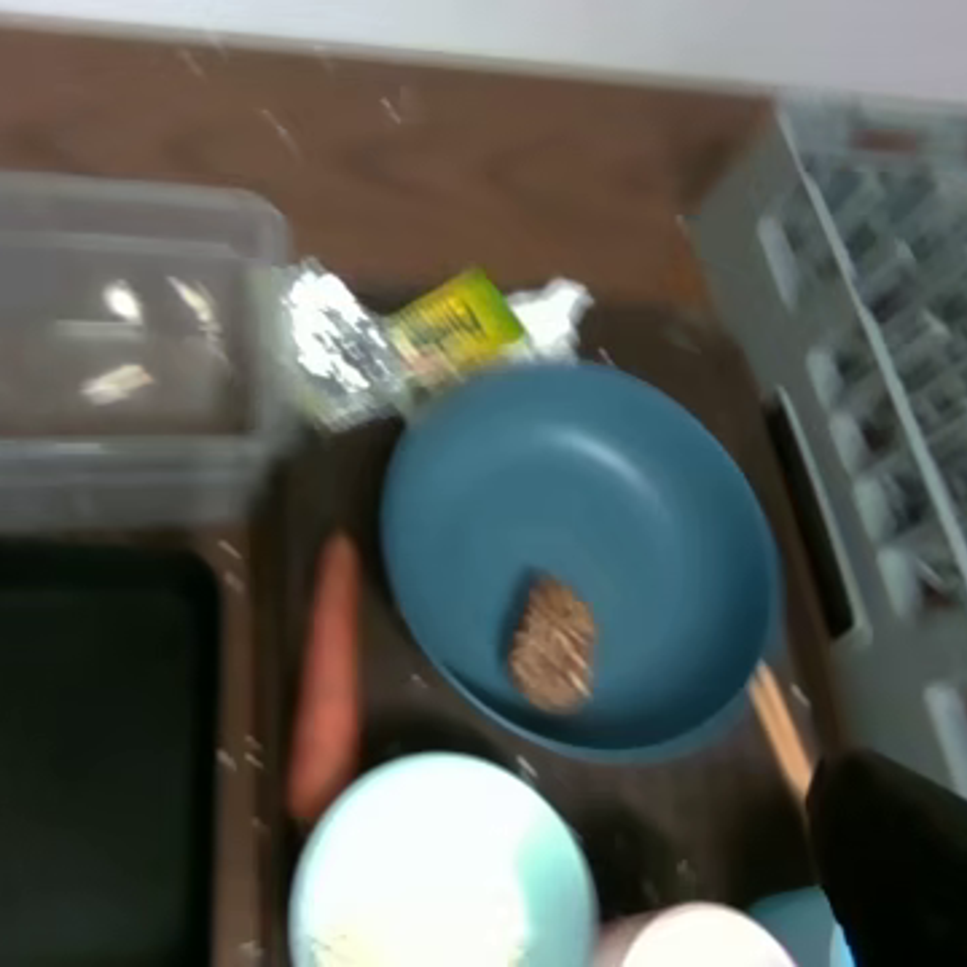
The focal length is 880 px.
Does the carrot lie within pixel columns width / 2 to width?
no
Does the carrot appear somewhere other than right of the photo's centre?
yes
